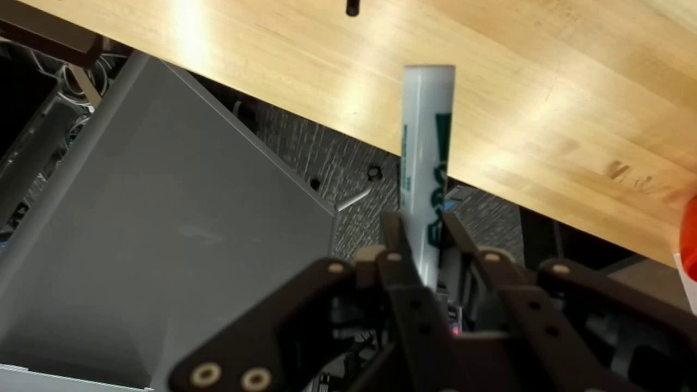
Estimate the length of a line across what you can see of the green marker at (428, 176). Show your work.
True size ~ 1.7 cm
Opposite edges: (400, 174), (446, 178)
Size in pixels = sqrt((446 - 400)**2 + (178 - 174)**2) = 46 px
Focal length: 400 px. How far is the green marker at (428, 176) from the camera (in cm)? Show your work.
Depth = focal length * true size / size in pixels = 400 * 1.7 / 46 = 14.8 cm
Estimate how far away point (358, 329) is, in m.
0.12
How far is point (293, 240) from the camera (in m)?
1.62
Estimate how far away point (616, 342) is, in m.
0.11
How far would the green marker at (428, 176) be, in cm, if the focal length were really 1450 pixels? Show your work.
Depth = focal length * true size / size in pixels = 1450 * 1.7 / 46 = 53.6 cm
